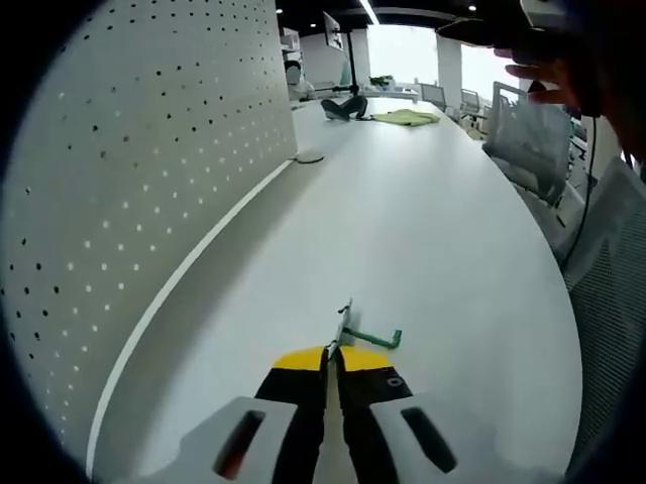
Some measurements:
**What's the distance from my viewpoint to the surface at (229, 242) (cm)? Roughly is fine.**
22

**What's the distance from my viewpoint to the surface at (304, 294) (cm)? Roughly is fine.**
16

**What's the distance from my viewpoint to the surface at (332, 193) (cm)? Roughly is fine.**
27

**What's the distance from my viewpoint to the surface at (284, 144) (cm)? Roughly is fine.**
34

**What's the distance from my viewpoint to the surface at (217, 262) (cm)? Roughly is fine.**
20

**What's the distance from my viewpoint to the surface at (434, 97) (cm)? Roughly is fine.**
265

